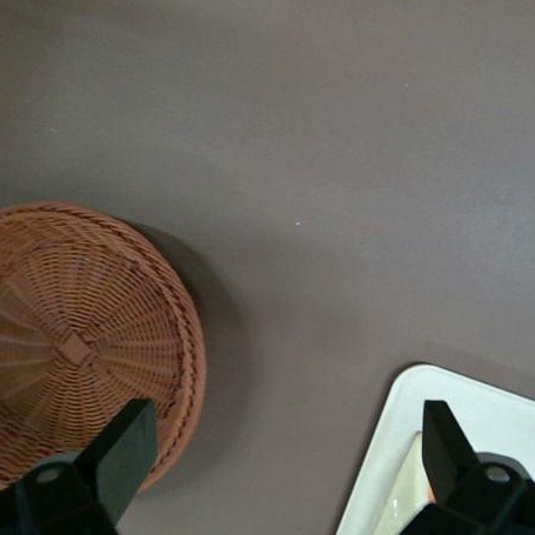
[request] Which direction and how far sideways to align the fingertips with the basket @ column 66, row 336? Answer in a sentence.
[reply] I'd say 246 mm left.
[request] what's the in-plane offset to the sandwich @ column 405, row 503 from the tool tip's line
Answer in a sentence.
[reply] Translate 92 mm right and 238 mm down.
[request] How much reach is still needed along the approach axis to get level with the sandwich @ column 405, row 503? Tell me briefly.
[reply] About 254 mm along the axis.
